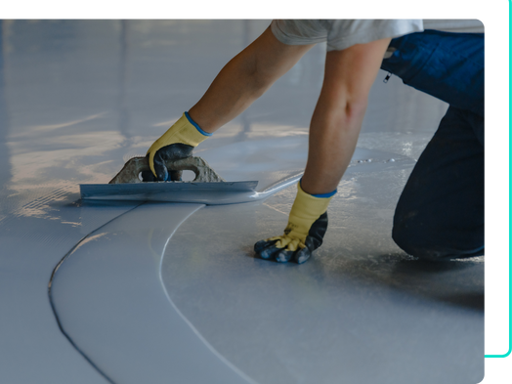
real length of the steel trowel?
Probably 0.50 m.

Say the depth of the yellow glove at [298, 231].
Close to 1.95 m.

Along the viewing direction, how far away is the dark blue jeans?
Around 1.89 m.

